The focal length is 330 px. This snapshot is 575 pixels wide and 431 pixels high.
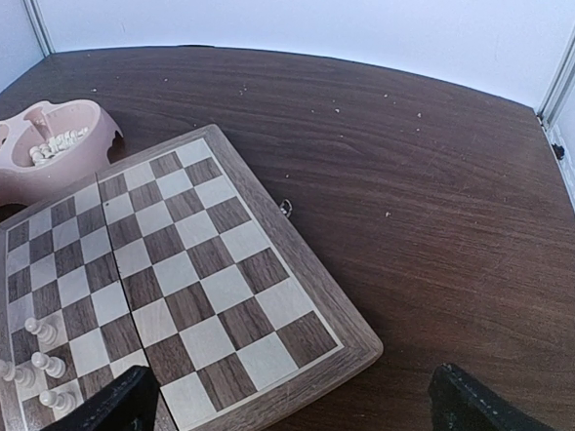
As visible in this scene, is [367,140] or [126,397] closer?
[126,397]

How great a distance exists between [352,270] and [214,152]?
17.7cm

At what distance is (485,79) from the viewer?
0.472 metres

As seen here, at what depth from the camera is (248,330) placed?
21.3cm

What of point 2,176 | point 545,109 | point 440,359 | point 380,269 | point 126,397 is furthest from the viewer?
point 545,109

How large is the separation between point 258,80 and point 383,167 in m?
0.242

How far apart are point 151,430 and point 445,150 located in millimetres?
392

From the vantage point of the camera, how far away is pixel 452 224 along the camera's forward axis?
29.6 centimetres

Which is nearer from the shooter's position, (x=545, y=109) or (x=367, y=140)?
(x=367, y=140)

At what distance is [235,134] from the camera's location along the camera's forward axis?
38.1 centimetres

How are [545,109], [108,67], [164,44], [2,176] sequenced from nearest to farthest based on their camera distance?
[2,176], [545,109], [108,67], [164,44]

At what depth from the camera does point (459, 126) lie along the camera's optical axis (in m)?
0.397

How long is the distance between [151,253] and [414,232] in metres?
0.230

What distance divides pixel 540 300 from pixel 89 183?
45.9cm

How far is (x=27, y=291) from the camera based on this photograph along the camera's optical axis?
224 mm

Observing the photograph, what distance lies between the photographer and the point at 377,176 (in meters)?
0.336

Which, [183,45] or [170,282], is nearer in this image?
[170,282]

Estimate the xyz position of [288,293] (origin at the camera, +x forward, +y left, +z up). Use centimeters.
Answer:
(23.0, -0.1, -5.5)

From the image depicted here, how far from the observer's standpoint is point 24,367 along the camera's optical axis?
0.183 meters

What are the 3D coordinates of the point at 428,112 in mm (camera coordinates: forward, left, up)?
(414, -194, 142)

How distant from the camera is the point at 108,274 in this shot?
9.34 inches

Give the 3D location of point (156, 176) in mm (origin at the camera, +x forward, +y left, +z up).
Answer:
(304, 127, 37)

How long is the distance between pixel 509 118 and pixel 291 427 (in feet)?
1.655
